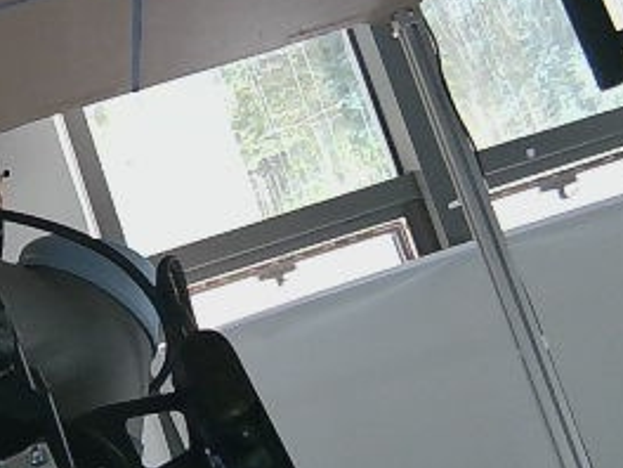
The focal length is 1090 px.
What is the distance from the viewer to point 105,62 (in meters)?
1.307

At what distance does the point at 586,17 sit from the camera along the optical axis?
4.238ft

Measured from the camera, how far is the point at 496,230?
58.65 inches

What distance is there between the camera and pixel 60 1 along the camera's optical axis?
1.094m

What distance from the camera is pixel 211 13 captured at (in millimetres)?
1278

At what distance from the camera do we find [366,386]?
2.654m

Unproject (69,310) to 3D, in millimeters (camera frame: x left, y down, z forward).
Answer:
(108, 34, 482)

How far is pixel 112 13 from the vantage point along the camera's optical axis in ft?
3.840

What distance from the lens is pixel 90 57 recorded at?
1.273m

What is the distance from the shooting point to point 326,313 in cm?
266.7
